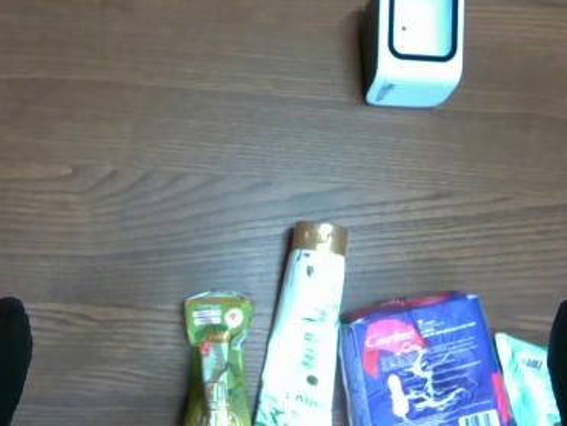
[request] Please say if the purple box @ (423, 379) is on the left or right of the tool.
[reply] right
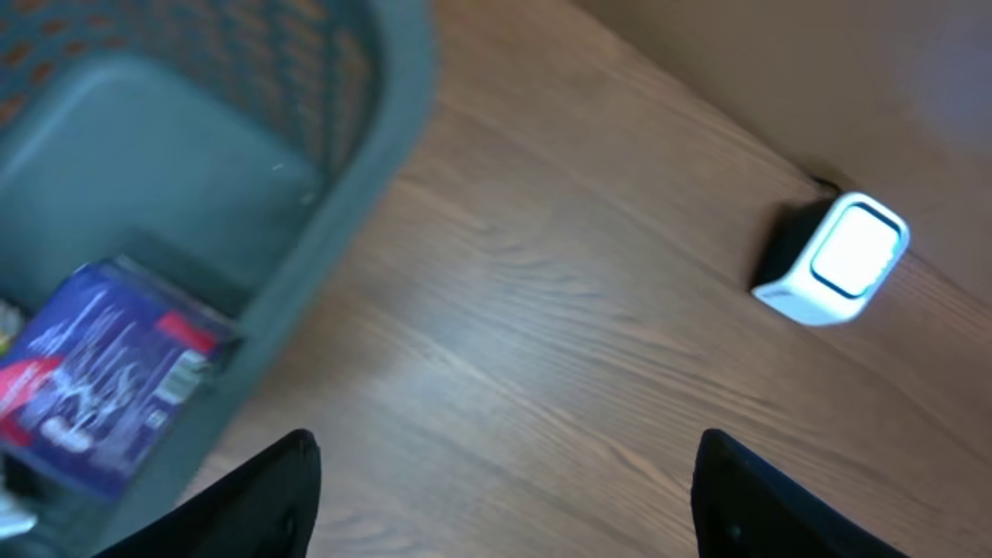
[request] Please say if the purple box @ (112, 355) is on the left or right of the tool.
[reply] left
